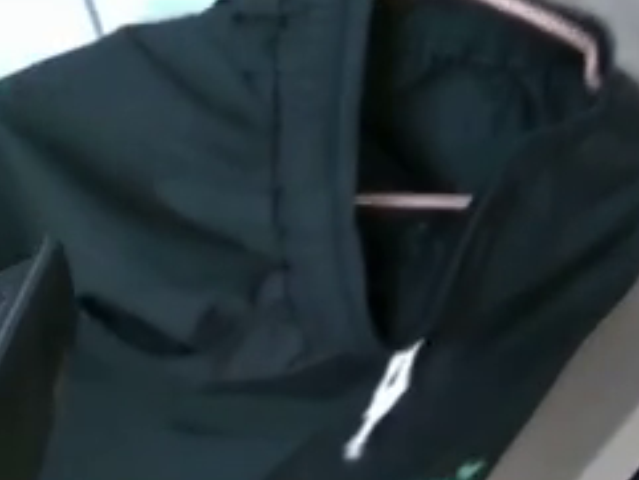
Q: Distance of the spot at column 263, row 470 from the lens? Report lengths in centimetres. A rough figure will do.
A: about 58 cm
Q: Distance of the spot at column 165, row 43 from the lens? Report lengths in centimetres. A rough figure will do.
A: about 38 cm
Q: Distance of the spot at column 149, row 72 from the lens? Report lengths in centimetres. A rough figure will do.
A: about 38 cm
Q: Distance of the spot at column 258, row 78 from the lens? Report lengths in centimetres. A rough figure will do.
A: about 38 cm
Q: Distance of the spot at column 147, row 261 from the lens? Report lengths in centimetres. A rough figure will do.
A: about 40 cm
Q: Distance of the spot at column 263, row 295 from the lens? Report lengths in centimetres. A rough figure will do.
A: about 42 cm
